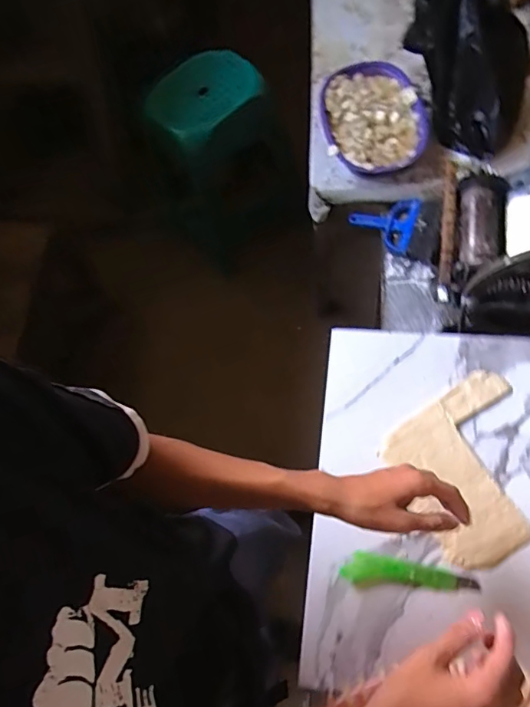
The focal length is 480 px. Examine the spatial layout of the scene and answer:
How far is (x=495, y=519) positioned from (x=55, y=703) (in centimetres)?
54.0

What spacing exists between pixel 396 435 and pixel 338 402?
0.10m

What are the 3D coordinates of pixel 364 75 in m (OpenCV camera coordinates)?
(0.241, -0.632, 1.247)

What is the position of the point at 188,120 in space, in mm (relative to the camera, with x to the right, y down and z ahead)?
(-207, -639, 1522)

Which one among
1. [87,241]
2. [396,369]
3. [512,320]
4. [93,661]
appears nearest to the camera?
[93,661]

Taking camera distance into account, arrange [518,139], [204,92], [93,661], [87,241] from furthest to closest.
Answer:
[87,241]
[204,92]
[518,139]
[93,661]

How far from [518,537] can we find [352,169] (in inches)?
35.01

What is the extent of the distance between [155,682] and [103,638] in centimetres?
8.2

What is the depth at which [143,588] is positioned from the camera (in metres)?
0.34

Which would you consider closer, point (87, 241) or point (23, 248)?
point (23, 248)

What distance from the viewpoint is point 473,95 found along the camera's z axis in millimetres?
1113

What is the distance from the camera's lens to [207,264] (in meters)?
1.88

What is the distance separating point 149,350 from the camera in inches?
78.98

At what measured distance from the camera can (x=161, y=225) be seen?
5.997 feet

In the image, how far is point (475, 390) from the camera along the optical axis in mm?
671

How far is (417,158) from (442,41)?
0.21 metres

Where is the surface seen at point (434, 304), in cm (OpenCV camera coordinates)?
(35.5, -9.5, 101.4)

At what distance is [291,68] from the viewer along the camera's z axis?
1.51 meters

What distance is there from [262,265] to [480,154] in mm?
853

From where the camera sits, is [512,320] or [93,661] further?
[512,320]

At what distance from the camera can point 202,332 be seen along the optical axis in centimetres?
197.5

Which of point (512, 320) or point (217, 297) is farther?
point (217, 297)

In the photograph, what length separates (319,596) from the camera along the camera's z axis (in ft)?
1.91
